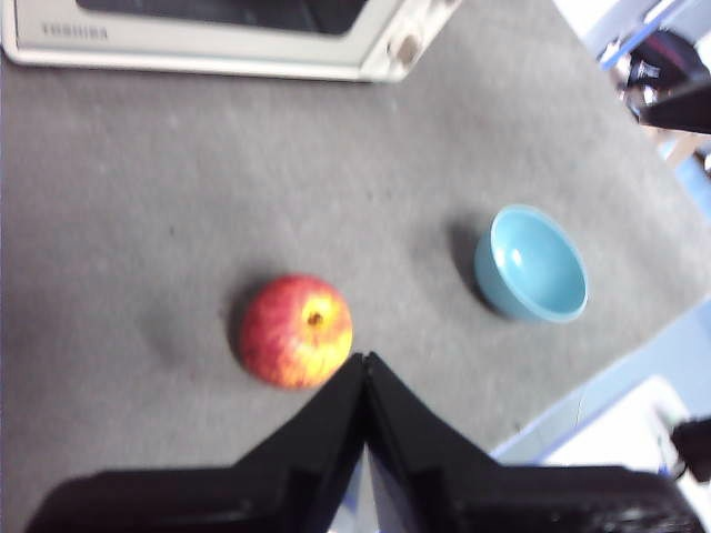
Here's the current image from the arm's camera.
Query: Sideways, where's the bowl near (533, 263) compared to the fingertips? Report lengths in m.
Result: About 0.178 m right.
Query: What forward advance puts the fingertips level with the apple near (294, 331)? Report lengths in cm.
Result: 19.9 cm in the pointing direction.
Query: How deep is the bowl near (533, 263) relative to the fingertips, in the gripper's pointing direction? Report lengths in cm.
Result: I'd say 39.4 cm.
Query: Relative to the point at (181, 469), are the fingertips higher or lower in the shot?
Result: The fingertips are higher in the shot.
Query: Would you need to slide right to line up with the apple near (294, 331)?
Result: No
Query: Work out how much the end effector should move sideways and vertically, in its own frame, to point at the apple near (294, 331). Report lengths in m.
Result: Go 0.048 m left and 0.089 m down.
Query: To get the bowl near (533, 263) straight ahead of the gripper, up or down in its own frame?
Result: It's down.
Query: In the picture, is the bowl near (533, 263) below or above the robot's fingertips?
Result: In the picture, the bowl near (533, 263) is above the robot's fingertips.
